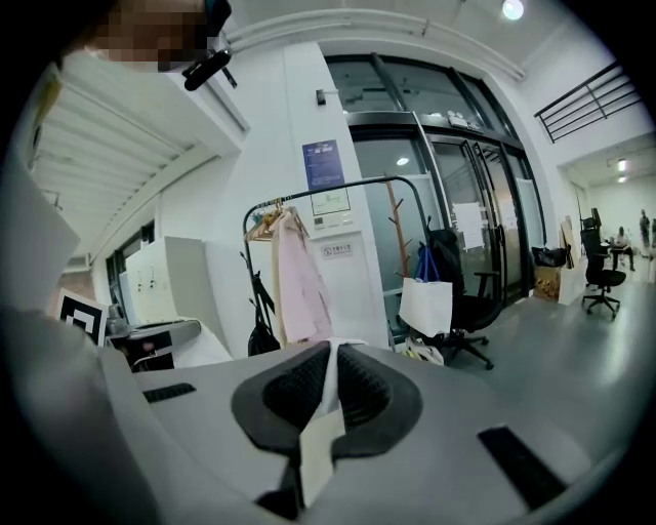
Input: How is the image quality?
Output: It is a bright but somewhat soft fisheye image with dark corners and a pixelated patch at the top left.
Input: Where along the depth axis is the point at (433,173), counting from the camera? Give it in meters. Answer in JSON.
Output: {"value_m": 1.48}
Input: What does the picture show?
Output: A fisheye view of a white-walled indoor space with a clothes rack, black office chairs, a white cabinet and glass doors, seen past a grey surface with a black gripper-like device in front.
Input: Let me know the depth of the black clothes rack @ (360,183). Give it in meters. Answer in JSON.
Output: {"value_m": 0.80}
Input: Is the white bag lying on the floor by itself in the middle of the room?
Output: No, it's by the black office chair.
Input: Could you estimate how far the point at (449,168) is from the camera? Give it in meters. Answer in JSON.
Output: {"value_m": 1.53}
